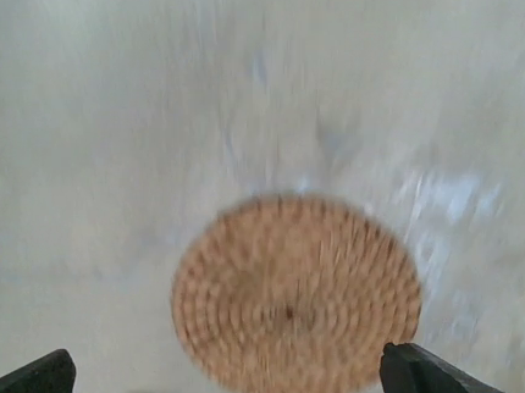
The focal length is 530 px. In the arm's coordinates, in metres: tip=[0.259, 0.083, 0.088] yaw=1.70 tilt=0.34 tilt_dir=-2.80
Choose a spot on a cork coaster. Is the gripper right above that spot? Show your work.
Cork coaster: at (297, 292)
Where the gripper would land: (258, 242)
Error right in the picture ≈ 0.016 m
Error up in the picture ≈ -0.024 m
Picture right, in the arm's axes = (cos(yaw), sin(yaw)) = (cos(1.70), sin(1.70)) = (-0.129, 0.992)
Picture up, in the arm's axes = (-sin(yaw), cos(yaw)) = (-0.992, -0.129)
Move = error right * picture right + error up * picture up = 0.016 * (-0.129, 0.992) + (-0.024) * (-0.992, -0.129) = (0.022, 0.019) m
New position = tip + move = (0.259, 0.083) + (0.022, 0.019) = (0.281, 0.102) m
Distance to move = sqrt(0.022^2 + 0.019^2) = 0.029 m
Lined up (within 0.02 m)? 0.029 >= 0.02, so no
